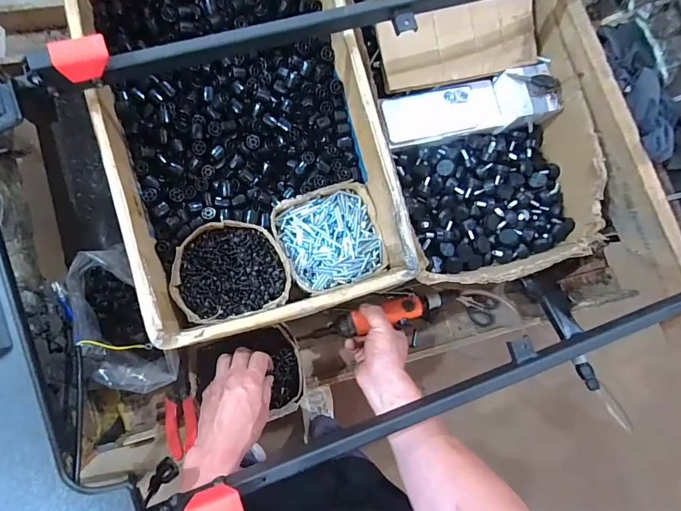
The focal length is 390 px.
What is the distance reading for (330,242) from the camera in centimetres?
60.5

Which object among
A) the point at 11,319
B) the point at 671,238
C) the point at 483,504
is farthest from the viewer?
the point at 671,238

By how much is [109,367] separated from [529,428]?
54.82 inches

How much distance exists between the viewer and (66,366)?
49.8 cm

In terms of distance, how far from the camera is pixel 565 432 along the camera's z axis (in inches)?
52.45

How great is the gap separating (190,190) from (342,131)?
0.253 m

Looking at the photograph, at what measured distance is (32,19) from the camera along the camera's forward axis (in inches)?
25.46

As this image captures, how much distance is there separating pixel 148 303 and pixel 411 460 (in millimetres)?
356

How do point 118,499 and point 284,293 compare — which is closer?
point 118,499

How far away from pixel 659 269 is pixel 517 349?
34.9 centimetres

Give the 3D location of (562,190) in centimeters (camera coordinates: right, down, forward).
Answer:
(38.3, -11.4, 71.2)

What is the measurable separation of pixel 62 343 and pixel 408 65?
2.141 ft

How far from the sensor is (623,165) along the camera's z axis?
0.649m

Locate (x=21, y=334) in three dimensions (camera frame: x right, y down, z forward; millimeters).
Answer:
(-316, 78, 362)

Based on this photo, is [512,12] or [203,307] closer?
[203,307]

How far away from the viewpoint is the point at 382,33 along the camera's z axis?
2.014ft

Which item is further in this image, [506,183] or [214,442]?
[506,183]

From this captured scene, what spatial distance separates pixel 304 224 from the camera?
1.996ft

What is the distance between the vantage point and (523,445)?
1416 mm

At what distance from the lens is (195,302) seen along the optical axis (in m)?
0.555

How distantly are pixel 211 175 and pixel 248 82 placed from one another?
15.1cm

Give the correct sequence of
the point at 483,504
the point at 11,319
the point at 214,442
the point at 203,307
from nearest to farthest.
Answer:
the point at 11,319 → the point at 483,504 → the point at 214,442 → the point at 203,307

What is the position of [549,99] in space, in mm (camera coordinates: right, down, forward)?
(340, -258, 671)
